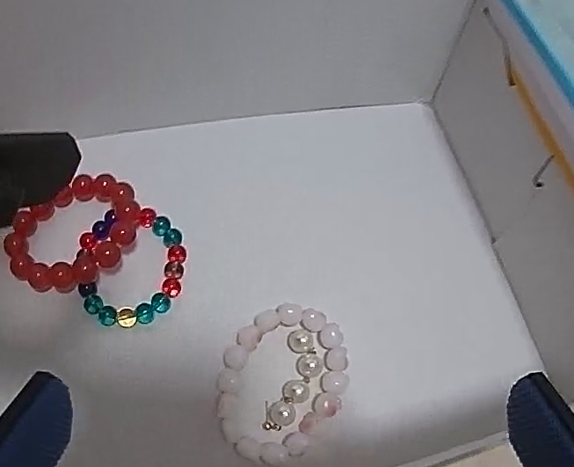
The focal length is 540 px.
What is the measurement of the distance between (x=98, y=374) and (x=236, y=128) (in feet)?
0.552

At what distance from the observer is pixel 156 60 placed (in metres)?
0.278

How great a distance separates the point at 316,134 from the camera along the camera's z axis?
0.334 metres

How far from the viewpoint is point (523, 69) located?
0.830 ft

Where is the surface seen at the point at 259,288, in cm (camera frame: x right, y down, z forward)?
(-1.4, 2.8, 27.9)

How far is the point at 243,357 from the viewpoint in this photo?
25.3 cm

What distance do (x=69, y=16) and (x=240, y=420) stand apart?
0.212m

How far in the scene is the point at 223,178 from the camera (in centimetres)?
31.0

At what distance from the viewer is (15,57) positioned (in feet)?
0.813

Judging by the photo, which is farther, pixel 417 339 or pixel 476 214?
pixel 476 214

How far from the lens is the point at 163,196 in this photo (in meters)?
0.299

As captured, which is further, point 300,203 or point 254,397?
point 300,203

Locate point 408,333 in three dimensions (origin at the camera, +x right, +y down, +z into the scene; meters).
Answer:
(0.063, 0.053, 0.276)

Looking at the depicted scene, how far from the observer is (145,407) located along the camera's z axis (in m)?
0.241

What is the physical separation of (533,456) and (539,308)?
0.648 feet

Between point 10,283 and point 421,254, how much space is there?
0.228m

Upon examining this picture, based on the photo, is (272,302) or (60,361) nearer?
(60,361)

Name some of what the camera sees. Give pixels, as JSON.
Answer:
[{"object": "pale pink bead bracelet", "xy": [281, 397]}]
